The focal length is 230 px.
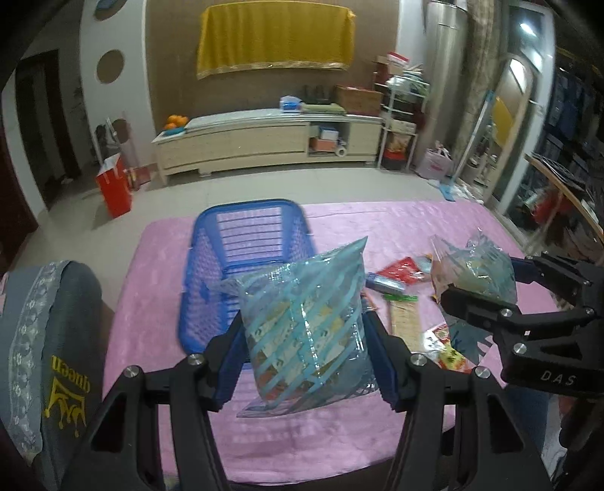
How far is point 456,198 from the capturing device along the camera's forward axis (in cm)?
153.5

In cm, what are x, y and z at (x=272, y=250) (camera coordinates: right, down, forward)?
(-6.4, -0.5, 44.4)

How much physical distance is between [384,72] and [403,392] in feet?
6.586

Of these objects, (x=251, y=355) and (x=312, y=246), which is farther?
(x=312, y=246)

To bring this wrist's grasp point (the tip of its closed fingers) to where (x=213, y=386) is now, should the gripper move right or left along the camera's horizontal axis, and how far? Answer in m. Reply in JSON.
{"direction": "left", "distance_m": 0.031}

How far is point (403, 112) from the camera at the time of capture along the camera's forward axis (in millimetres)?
1388

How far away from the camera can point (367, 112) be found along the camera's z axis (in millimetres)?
1480

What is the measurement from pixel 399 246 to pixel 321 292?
46.1cm

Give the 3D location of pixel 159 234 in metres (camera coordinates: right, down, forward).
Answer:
(-0.365, -0.047, 0.495)

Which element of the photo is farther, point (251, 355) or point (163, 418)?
point (163, 418)

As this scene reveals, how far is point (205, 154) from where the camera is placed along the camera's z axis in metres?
1.403

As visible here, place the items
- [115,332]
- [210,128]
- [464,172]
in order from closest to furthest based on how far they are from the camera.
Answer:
[115,332] < [210,128] < [464,172]

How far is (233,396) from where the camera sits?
10.71 inches

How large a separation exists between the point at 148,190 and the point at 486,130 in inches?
126.60

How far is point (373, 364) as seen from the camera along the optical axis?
85mm

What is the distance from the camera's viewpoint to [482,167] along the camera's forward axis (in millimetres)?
2014

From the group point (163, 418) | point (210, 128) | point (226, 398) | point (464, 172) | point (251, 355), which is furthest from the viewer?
point (464, 172)

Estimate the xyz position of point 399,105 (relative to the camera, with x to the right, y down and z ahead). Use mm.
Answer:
(697, -1100, 1363)

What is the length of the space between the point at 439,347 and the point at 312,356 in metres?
0.341

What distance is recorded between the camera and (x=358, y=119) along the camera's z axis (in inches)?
57.34

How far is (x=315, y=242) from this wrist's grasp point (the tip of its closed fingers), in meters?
0.369

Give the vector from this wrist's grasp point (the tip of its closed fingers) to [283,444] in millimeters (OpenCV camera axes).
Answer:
(-29, 220, 99)

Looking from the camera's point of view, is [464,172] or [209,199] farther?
[464,172]

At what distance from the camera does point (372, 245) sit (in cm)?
49.9

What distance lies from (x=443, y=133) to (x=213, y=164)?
1896 mm

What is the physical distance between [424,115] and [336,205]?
1.536 meters

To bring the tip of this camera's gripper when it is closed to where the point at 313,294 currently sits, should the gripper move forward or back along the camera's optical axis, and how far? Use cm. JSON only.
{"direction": "back", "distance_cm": 3.5}
